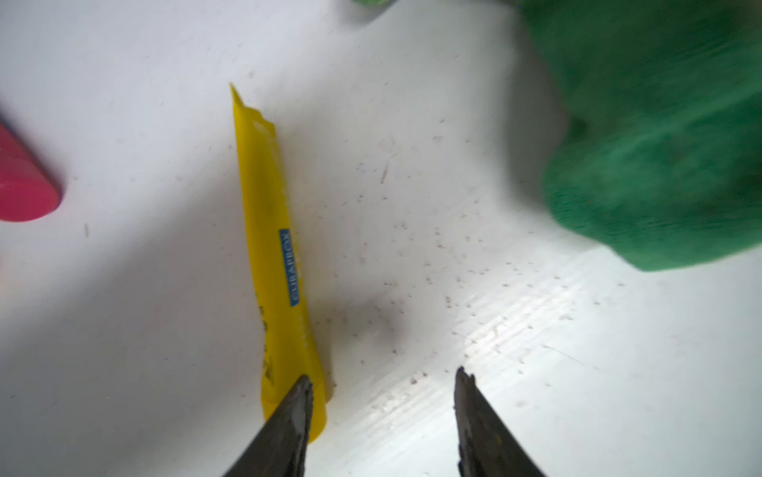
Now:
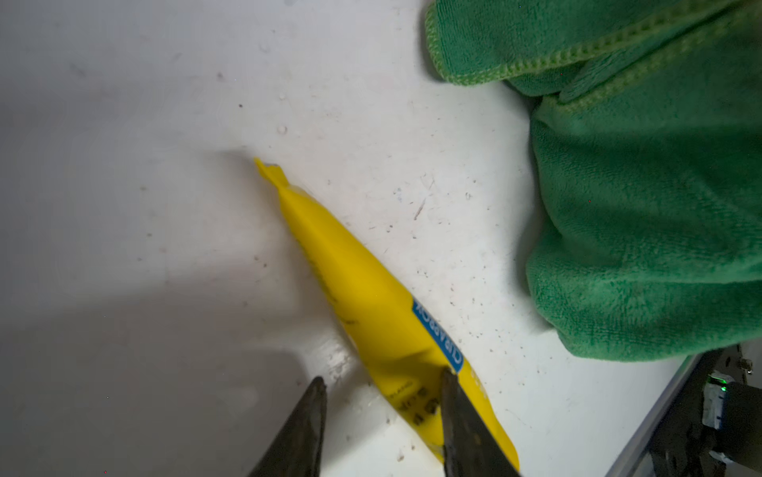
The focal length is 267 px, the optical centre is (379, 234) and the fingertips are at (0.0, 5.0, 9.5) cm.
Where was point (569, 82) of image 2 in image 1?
out of view
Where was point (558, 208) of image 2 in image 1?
[567, 87]
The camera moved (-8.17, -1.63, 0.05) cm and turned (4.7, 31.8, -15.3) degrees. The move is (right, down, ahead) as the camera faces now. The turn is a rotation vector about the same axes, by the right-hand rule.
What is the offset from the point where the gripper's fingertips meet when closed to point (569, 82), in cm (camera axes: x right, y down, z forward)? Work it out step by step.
Same point in image 1: out of view, so can't triangulate
Depth ≈ 12.5 cm
Right of the camera ≈ 8.9 cm
Down from the camera ≈ -6.7 cm
Offset = (right, down, depth) − fingertips = (8.9, -6.7, 12.5) − (0.0, 5.0, 9.5) = (8.9, -11.7, 3.0) cm
Between the fingers? no
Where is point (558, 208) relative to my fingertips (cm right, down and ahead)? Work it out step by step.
Same point in image 1: (567, 87)
Lens distortion: small
Without the rotation = (567, 87) rotated by (-4.7, -31.8, 15.3) degrees = (414, 165)
Parallax in x = 414 − 558 = -144 px
Pixels from centre = 414 − 379 = 35 px
Depth = (focal length × move right − pixels from centre × move ahead) ÷ parallax = (267 × (-8.17) − 35 × 0.05) ÷ (-144) = (-2181.39 − 1.75) ÷ (-144) = -2183.14 ÷ (-144) = 15.2 cm
Right of the camera = (x − centre x) × depth ÷ focal length = (558 − 379) × 15.2 ÷ 267 = 10.2 cm
Down from the camera = (y − centre y) × depth ÷ focal length = (208 − 234) × 15.2 ÷ 267 = -1.5 cm
Offset = (right, down, depth) − fingertips = (10.2, -1.5, 15.2) − (0.0, 5.0, 9.5) = (10.2, -6.5, 5.7) cm
Between the fingers? no
